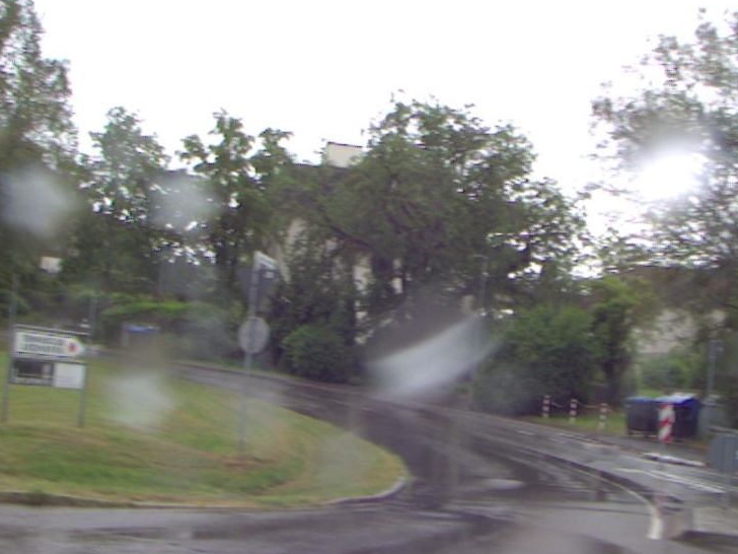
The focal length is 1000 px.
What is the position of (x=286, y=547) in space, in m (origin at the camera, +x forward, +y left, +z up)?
(8.84, 0.75, -2.35)

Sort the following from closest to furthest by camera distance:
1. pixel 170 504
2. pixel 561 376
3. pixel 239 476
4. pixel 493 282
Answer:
pixel 170 504 < pixel 239 476 < pixel 561 376 < pixel 493 282

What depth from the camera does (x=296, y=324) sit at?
5951 centimetres

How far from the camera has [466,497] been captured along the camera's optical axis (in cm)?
1616

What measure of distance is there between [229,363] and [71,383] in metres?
43.4

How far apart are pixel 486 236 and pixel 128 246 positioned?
2541cm

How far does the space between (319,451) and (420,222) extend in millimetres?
33927

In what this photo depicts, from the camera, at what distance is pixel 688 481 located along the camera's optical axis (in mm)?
21591

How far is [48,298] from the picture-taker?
78179 millimetres

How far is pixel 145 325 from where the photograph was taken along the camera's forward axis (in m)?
61.3

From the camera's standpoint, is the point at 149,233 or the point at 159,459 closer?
the point at 159,459

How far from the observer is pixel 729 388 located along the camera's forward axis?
102ft

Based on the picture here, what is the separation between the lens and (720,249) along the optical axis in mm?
29273

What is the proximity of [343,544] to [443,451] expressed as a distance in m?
15.2

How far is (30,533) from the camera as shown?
326 inches

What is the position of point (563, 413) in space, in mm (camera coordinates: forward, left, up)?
(40773, -8011, -5395)

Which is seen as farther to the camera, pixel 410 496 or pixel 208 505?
pixel 410 496

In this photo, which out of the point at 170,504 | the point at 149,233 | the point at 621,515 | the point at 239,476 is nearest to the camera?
the point at 170,504

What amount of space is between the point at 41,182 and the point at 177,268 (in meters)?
27.9

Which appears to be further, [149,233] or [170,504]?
[149,233]

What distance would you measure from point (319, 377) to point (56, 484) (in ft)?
123

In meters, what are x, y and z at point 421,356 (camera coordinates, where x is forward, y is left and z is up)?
(48.63, -2.57, -3.74)

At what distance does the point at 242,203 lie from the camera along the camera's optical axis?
68060 millimetres
